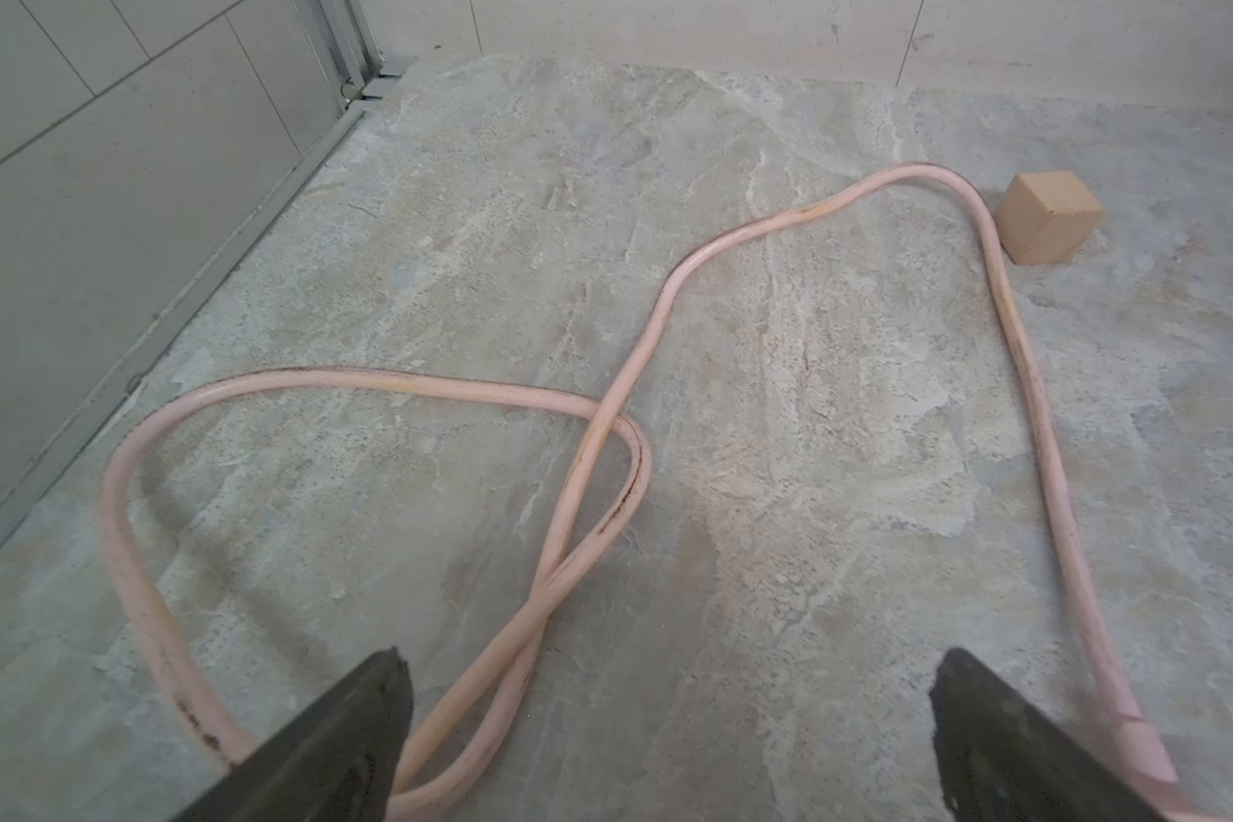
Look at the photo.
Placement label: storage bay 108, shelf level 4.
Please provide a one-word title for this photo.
Floor
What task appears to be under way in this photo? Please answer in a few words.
Possibly approaching objects with a gripper
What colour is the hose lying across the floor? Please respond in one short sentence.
The hose is pale pink.
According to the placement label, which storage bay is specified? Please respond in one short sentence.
The label specifies storage bay 108.
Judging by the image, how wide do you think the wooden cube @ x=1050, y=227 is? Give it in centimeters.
4.2
